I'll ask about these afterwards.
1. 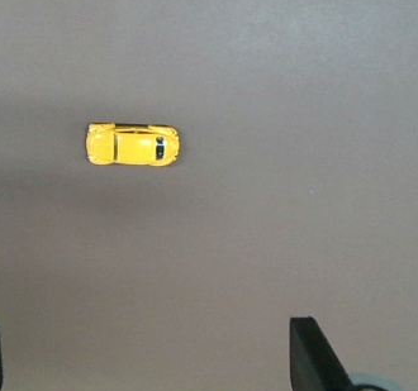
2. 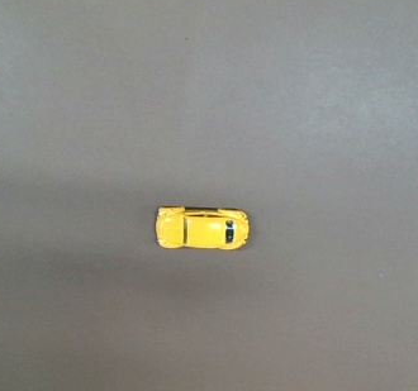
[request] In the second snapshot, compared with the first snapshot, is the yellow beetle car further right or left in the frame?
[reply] Right
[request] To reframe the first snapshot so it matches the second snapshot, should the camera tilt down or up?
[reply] Up
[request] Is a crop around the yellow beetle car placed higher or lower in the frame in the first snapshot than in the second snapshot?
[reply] Higher
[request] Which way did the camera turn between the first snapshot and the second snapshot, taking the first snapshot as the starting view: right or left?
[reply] Left
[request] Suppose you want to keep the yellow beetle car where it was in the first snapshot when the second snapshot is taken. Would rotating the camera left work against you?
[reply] Yes
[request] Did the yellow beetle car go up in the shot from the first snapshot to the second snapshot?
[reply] No
